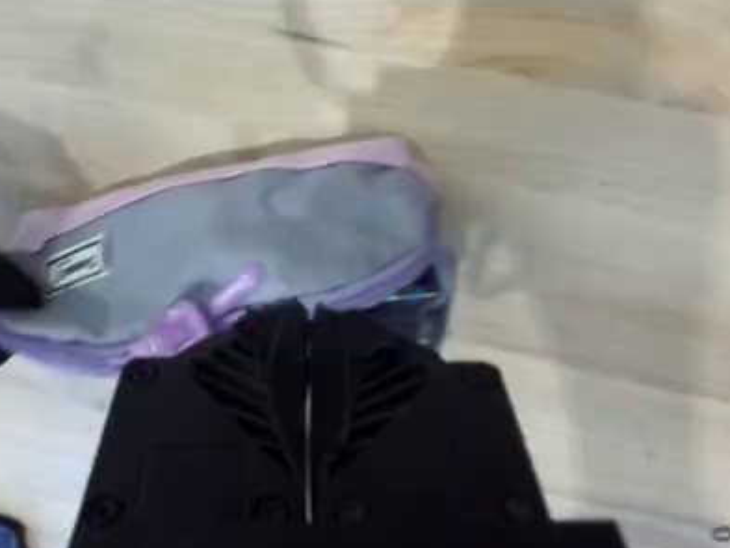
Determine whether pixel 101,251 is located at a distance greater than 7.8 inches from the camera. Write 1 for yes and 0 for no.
1
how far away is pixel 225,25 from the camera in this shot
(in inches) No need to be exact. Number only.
12
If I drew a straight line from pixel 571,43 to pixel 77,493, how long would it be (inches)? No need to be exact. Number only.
16
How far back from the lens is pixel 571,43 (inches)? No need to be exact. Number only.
11
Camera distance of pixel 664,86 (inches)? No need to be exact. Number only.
11
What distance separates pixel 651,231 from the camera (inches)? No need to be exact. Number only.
13
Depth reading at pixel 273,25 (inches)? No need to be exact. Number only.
12
